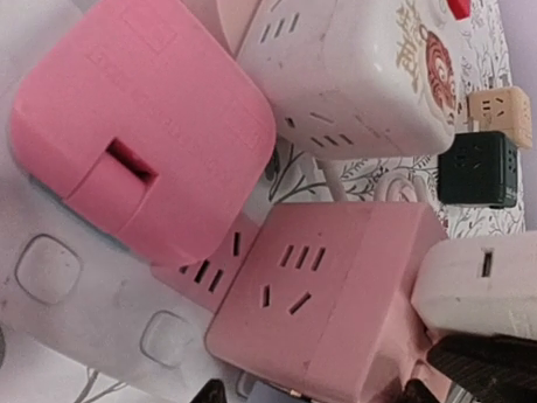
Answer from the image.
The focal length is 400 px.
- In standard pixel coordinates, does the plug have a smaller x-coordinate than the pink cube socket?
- no
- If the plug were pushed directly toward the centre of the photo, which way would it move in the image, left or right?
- left
